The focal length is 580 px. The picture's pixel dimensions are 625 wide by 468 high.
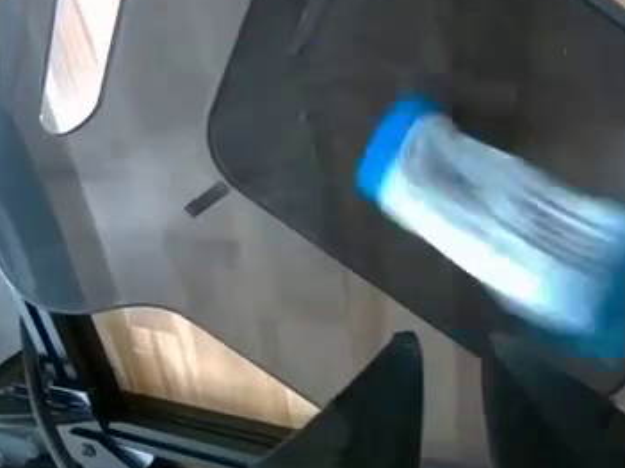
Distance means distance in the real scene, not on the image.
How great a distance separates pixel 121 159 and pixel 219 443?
0.458 ft

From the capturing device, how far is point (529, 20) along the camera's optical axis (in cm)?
15.2

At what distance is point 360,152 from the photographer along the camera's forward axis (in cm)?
19.3

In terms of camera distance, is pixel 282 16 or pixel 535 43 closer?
pixel 535 43

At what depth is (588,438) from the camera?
6.1 cm

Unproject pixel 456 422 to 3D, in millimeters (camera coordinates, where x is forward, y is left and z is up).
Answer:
(233, -60, -79)

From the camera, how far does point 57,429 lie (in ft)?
1.009

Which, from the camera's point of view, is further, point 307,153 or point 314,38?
point 307,153

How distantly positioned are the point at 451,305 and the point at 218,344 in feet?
0.388

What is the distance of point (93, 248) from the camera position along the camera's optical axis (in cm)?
27.7

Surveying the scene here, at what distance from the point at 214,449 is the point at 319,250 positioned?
126 millimetres

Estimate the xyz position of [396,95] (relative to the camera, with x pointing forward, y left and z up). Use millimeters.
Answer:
(179, -26, 43)

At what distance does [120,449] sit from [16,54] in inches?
7.76

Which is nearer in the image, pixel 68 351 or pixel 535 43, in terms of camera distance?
pixel 535 43

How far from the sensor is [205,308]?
266mm

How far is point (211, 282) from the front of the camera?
256 mm

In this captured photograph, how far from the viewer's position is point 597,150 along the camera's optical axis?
159 mm
